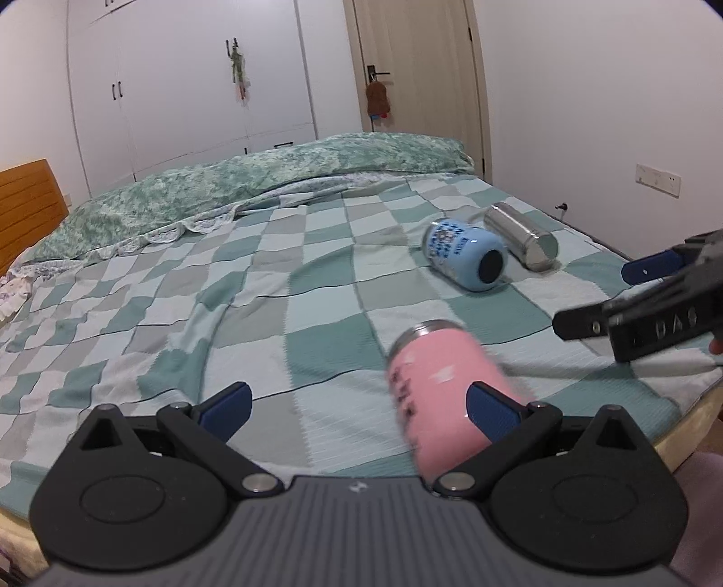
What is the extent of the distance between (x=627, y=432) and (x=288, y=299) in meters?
0.46

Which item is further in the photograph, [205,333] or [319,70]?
[319,70]

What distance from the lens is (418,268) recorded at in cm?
51.2

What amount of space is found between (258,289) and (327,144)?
73.3 centimetres

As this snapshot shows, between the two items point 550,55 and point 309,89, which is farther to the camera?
point 309,89

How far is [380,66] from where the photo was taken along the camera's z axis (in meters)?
1.80

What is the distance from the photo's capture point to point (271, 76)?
172.7 centimetres

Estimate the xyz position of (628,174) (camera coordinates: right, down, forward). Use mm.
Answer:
(1254, -590, 1108)

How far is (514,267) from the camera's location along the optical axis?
46.2 centimetres

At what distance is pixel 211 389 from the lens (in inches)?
12.78

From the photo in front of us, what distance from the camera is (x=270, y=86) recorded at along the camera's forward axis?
5.769 feet

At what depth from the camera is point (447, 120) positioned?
2041mm

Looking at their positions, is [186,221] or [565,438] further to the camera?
[186,221]

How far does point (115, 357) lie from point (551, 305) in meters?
0.58

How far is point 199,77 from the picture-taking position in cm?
162.6

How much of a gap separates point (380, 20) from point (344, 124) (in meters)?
0.80

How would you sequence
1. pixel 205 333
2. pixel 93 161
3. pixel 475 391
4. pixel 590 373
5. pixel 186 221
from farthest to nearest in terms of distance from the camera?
1. pixel 93 161
2. pixel 186 221
3. pixel 205 333
4. pixel 590 373
5. pixel 475 391

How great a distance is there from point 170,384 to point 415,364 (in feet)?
0.85

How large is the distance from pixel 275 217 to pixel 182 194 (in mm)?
454

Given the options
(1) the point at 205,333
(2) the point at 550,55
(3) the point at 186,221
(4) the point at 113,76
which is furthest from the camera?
(4) the point at 113,76

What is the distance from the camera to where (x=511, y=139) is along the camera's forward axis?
1.94 m

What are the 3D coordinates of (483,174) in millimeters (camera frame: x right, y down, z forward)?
(933, -949, 2279)

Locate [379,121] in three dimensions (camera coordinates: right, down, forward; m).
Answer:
(0.134, -1.181, 1.988)
